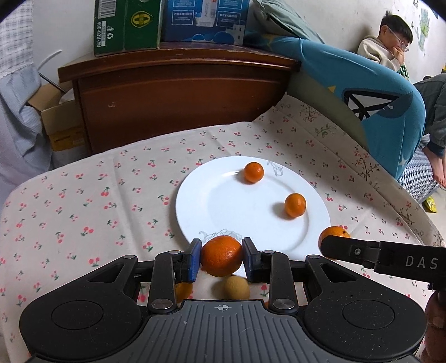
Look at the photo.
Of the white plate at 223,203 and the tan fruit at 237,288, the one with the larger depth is the white plate.
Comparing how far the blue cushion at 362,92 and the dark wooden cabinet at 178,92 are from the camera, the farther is the dark wooden cabinet.
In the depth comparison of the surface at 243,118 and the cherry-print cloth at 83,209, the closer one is the cherry-print cloth at 83,209.
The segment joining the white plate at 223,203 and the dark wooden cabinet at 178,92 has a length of 9.5 inches.
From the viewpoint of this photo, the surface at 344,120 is 12.7 inches away.
